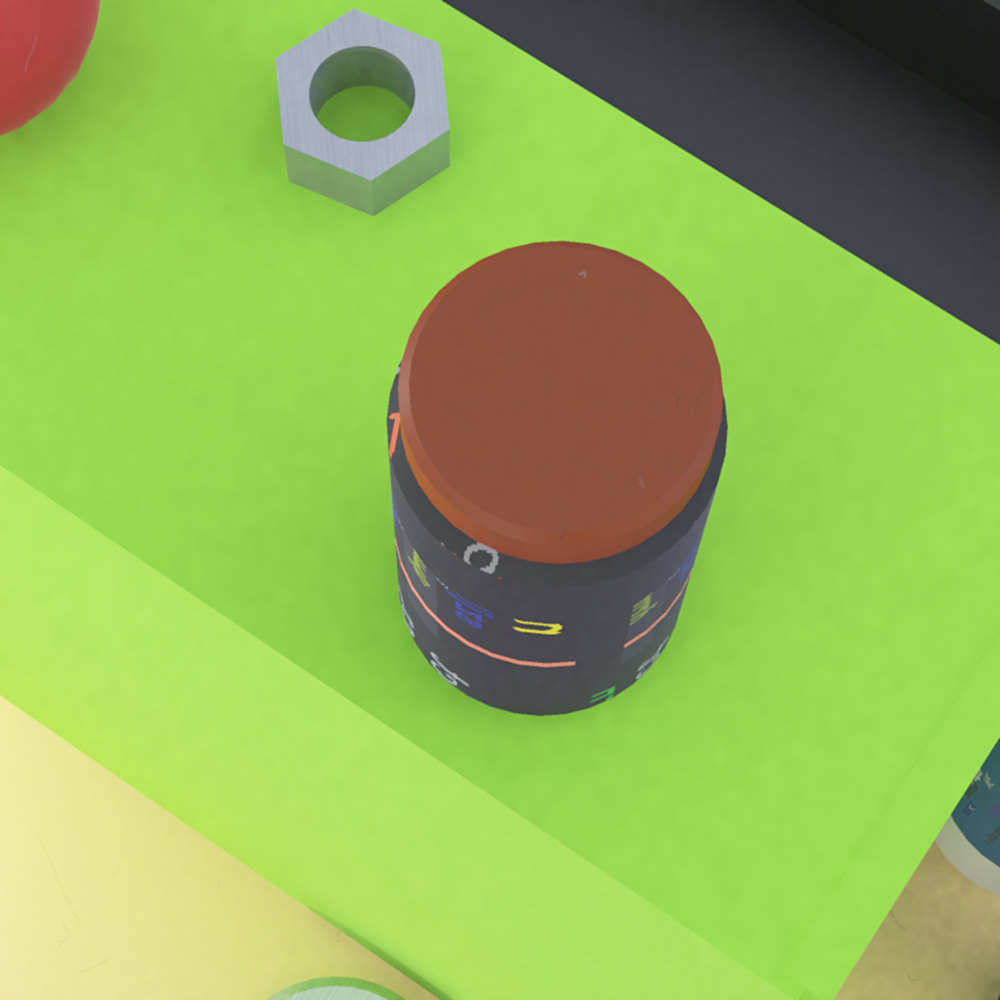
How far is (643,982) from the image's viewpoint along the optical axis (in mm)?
674

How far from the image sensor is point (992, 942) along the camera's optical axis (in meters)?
0.997

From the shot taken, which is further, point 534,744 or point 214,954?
point 214,954

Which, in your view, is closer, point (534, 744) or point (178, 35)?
point (534, 744)

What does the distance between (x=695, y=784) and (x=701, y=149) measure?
20.8 cm

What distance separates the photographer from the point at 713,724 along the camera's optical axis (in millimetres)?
592

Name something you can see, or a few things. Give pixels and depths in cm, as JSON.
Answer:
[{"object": "nut", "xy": [355, 64], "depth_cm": 62.8}]

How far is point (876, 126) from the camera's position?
724 millimetres

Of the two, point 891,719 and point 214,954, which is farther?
point 214,954

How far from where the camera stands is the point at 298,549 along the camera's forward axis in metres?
0.603

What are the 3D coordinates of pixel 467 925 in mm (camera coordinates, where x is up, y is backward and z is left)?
(-125, -779, 10)

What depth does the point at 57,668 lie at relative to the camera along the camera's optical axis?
850 millimetres

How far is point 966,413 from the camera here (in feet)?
2.019

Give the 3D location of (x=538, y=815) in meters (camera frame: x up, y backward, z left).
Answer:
(-0.069, -0.585, -0.008)

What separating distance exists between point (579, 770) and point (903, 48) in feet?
0.803

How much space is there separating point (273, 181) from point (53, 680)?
0.301 m

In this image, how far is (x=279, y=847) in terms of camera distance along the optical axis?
2.931 ft

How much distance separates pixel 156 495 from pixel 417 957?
35.5cm
